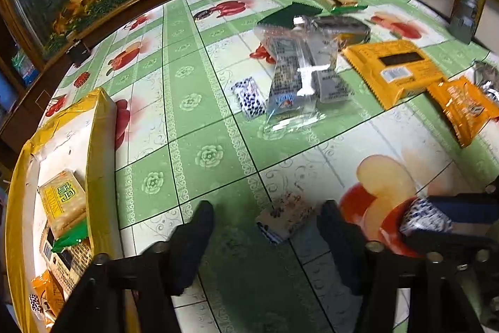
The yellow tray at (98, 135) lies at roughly 15.2cm from the camera.
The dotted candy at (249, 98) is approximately 1.9cm in width.
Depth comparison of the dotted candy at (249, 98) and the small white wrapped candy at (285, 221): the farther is the dotted candy.
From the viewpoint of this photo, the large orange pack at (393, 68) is 16.2cm away.
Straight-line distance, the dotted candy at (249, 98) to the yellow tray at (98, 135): 14.1cm.
